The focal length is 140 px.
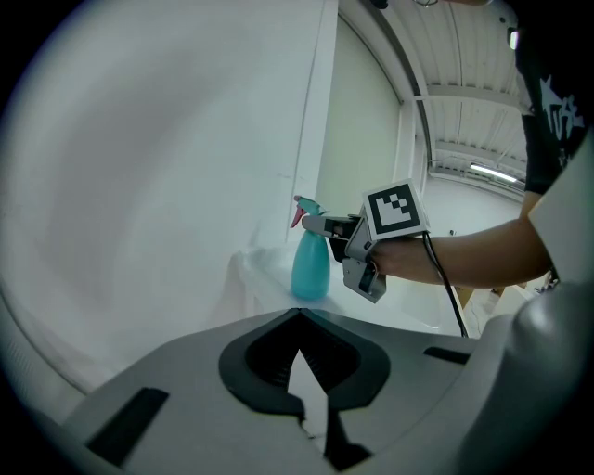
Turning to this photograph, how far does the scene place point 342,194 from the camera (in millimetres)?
826

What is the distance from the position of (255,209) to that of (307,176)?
0.196 meters

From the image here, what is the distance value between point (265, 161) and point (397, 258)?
34.4 cm

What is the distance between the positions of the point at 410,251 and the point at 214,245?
14.91 inches

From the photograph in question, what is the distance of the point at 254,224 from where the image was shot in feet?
1.171

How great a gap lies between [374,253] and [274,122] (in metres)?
0.375

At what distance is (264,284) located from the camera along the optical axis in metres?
0.275

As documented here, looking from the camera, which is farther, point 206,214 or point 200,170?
point 206,214

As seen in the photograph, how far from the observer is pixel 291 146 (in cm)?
35.1

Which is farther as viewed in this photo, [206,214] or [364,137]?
[364,137]

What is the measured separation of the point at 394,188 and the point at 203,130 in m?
0.354

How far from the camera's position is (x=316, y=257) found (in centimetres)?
26.2

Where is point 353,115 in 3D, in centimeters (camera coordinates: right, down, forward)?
(34.9, -76.7, 68.1)

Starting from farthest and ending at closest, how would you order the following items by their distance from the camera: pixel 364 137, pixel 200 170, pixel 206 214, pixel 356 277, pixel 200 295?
pixel 364 137
pixel 200 295
pixel 206 214
pixel 200 170
pixel 356 277

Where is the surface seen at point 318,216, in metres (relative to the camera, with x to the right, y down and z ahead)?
(0.035, -0.034, 0.226)

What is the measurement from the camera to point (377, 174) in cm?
111.2

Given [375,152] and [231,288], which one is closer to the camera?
[231,288]

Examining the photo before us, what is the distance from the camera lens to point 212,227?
0.290 meters

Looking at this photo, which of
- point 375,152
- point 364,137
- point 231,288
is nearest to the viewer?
point 231,288

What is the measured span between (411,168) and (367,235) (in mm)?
2088

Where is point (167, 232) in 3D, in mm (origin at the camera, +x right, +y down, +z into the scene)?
(-270, -10, 229)

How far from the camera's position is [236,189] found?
300mm

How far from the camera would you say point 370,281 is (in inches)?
7.44
